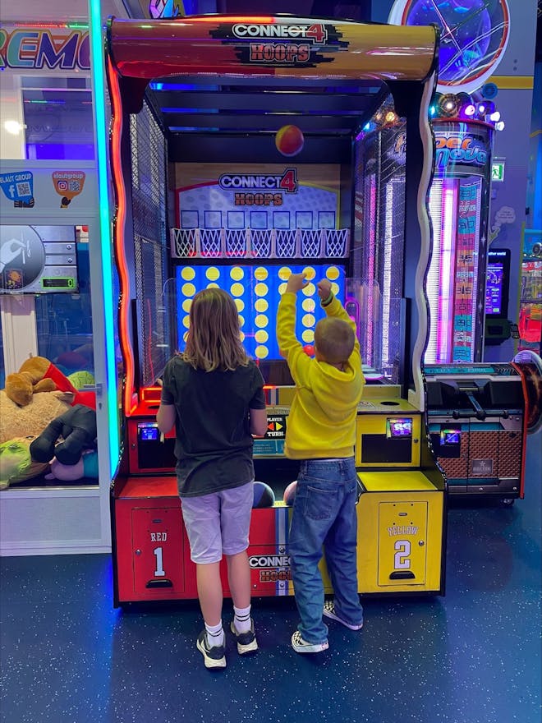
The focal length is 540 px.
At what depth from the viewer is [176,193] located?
358cm

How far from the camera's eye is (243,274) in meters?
3.24

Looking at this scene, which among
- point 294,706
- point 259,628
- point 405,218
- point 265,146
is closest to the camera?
point 294,706

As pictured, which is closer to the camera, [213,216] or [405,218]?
[405,218]

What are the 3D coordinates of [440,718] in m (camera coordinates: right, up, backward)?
(0.63, -1.32, -1.98)

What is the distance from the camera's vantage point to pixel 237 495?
86.7 inches

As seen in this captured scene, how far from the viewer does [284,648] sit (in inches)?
93.1

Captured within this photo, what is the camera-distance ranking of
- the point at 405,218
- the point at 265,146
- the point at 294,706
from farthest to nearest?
the point at 265,146
the point at 405,218
the point at 294,706

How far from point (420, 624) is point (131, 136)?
2.81m

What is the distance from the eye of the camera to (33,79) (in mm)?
3355

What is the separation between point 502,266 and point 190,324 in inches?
203

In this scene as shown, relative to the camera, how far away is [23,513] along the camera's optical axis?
3.23 metres

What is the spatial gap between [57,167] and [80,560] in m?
2.27

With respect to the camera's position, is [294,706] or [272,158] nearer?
[294,706]

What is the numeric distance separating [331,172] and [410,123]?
0.87m

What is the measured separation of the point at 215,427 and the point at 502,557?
2171 mm

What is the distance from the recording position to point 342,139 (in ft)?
11.8

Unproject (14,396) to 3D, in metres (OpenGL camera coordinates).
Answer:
(-1.53, -0.21, -3.20)

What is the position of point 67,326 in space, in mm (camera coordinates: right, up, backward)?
(-1208, 207, -3184)

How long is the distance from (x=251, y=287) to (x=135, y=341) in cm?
82

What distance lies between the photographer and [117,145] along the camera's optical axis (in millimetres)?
2518

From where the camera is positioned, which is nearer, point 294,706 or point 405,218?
point 294,706

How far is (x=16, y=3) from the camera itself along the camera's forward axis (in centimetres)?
369
